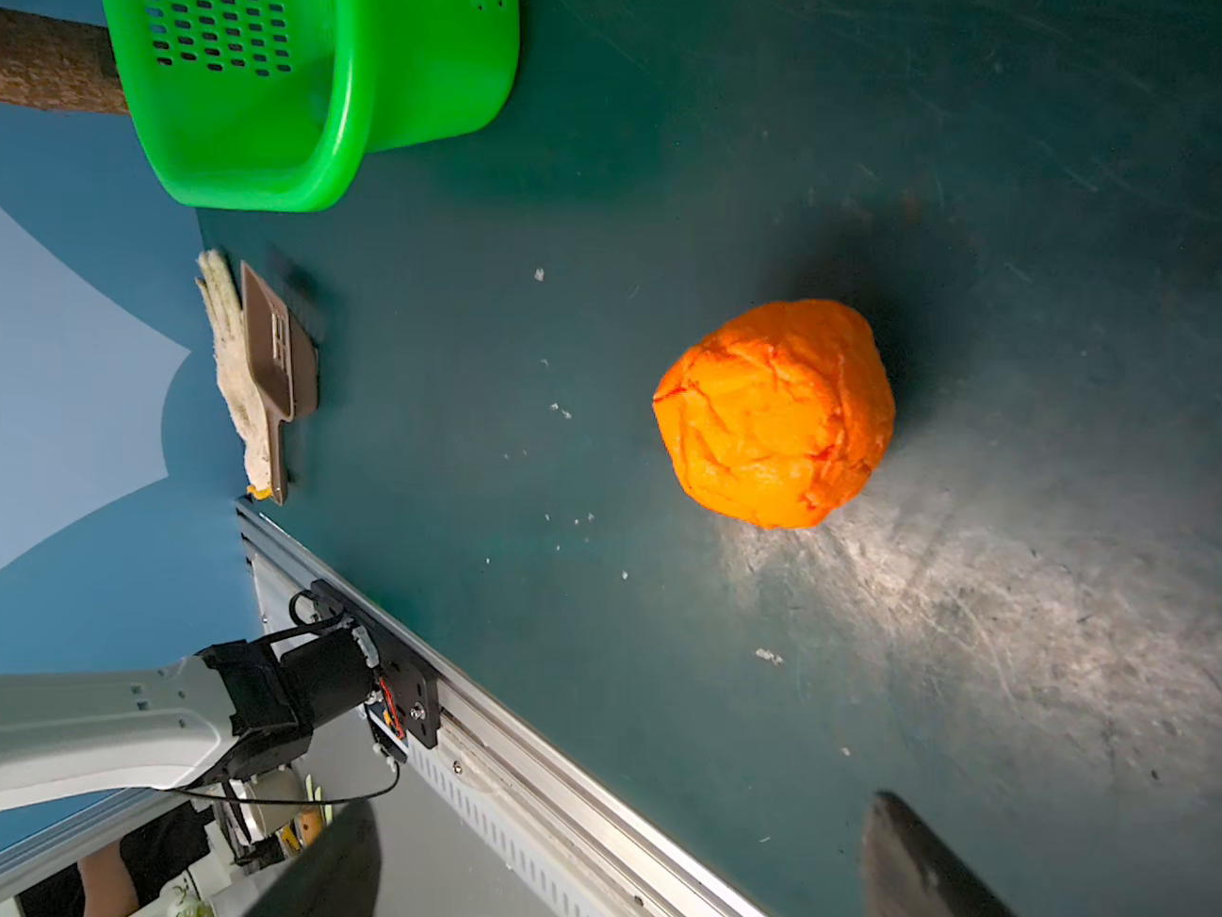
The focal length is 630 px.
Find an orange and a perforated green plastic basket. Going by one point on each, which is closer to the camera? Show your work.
Orange: pixel (771, 401), depth ≈ 16.8 cm
Perforated green plastic basket: pixel (294, 63), depth ≈ 37.3 cm
Comparison: 16.8 < 37.3
Answer: orange
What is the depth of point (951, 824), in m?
0.223
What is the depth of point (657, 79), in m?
0.235
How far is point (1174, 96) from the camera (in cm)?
14.5
